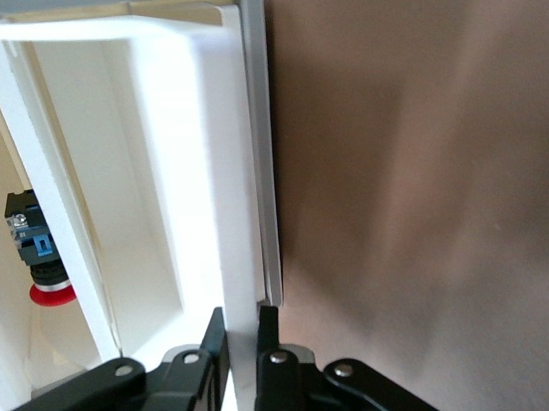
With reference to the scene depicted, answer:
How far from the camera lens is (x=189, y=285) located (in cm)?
32.5

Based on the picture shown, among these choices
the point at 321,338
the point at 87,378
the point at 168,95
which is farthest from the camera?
the point at 321,338

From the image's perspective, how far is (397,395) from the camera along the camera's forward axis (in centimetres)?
10.1

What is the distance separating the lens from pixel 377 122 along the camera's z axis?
0.190 m

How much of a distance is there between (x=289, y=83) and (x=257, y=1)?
5.4 cm

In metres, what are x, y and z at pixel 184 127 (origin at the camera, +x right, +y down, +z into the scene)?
(-0.052, -0.045, 0.224)

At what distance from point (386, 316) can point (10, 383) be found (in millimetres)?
244

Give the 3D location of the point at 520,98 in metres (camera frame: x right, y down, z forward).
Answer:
(0.081, -0.036, 0.127)

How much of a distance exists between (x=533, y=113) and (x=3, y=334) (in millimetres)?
314

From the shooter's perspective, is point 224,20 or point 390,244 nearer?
point 390,244

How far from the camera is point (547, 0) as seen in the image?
11.3cm

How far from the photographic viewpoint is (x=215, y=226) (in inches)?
5.45

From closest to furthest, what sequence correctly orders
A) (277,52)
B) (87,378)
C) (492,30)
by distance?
1. (87,378)
2. (492,30)
3. (277,52)

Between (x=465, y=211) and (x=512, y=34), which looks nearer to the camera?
(x=512, y=34)

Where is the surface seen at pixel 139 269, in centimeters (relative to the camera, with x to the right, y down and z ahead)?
(-14.5, 6.9, 41.5)

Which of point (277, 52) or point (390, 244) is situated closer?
point (390, 244)

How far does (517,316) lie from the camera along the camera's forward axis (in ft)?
0.492

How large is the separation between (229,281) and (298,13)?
16.2cm

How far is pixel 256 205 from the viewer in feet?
0.990

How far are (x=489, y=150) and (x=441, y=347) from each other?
103 millimetres

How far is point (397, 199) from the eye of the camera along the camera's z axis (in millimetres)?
192

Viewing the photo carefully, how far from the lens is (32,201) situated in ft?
0.769

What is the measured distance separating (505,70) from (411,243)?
0.296 feet
